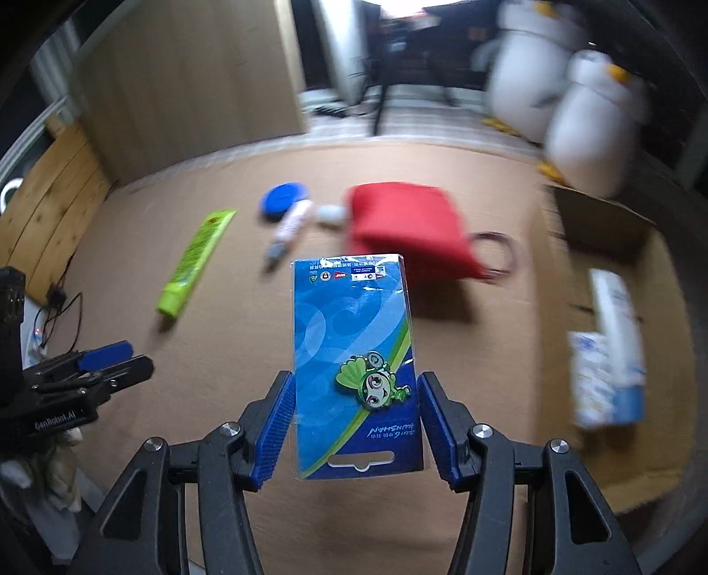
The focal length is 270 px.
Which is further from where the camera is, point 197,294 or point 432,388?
point 197,294

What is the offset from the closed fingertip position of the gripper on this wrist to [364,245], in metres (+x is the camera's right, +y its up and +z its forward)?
(0.006, 0.083, 0.075)

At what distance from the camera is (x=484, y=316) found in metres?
0.216

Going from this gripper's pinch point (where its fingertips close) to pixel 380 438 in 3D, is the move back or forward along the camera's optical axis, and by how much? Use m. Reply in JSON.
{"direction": "back", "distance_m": 0.024}

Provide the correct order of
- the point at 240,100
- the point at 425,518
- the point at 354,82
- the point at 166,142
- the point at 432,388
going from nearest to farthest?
the point at 432,388, the point at 425,518, the point at 240,100, the point at 354,82, the point at 166,142

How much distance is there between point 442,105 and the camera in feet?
1.269

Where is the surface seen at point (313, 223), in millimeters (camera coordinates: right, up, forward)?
(-46, 91, 287)

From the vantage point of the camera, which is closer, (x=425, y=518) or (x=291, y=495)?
(x=425, y=518)

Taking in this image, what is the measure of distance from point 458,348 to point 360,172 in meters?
0.242

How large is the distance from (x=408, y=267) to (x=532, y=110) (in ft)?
1.067

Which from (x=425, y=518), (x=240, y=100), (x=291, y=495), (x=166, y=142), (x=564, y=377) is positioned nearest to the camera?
(x=564, y=377)

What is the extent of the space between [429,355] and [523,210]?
20.8 cm

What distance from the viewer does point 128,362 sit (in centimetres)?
14.5

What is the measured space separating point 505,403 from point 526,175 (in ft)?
0.966

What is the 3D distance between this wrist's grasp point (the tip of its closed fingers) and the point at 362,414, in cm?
2.2

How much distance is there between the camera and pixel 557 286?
0.151m

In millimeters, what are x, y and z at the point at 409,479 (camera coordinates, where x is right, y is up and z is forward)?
(40, -128, 171)

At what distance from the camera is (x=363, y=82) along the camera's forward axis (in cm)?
35.1

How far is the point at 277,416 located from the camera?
0.289 ft

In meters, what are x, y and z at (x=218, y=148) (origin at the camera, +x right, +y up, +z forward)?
(-0.263, 0.303, 0.413)

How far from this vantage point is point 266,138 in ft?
1.298

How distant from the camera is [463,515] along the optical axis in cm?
15.0

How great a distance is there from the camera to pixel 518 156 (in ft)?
1.010

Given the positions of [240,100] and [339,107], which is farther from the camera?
[339,107]

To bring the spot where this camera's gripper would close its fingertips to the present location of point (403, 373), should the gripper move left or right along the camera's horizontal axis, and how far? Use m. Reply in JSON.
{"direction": "right", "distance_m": 0.020}

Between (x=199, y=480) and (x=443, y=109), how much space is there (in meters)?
0.561

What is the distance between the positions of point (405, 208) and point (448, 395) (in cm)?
15.8
